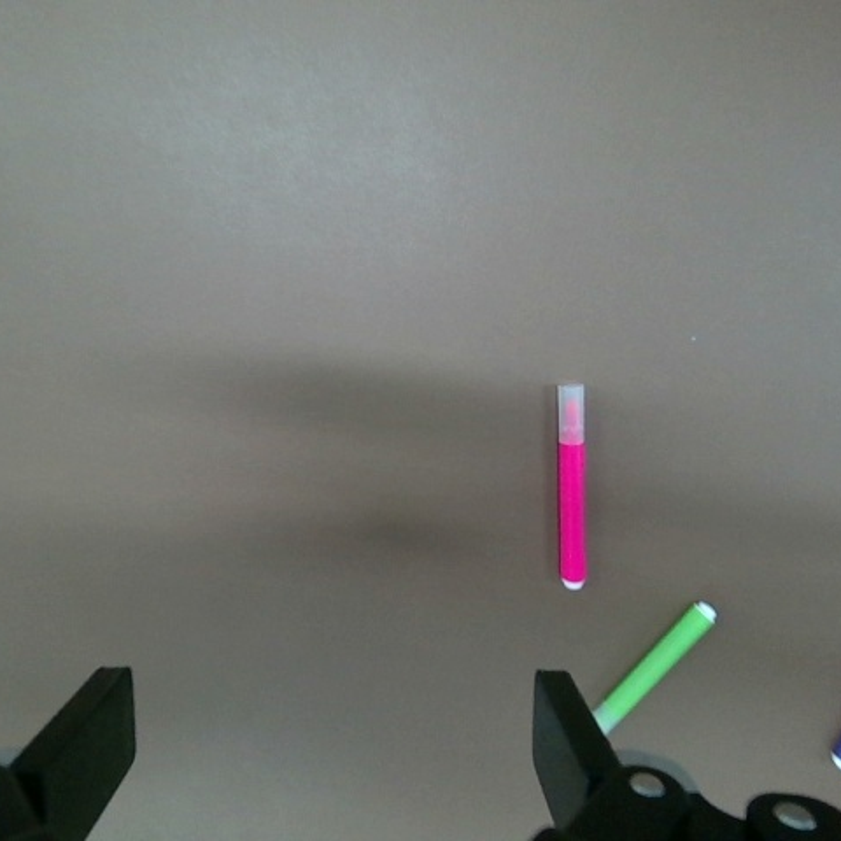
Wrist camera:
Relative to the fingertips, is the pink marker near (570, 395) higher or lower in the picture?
higher
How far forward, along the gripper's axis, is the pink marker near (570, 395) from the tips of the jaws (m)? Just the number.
0.253
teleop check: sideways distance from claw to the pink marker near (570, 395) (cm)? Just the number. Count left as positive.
-12.6
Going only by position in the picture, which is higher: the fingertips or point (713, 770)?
the fingertips
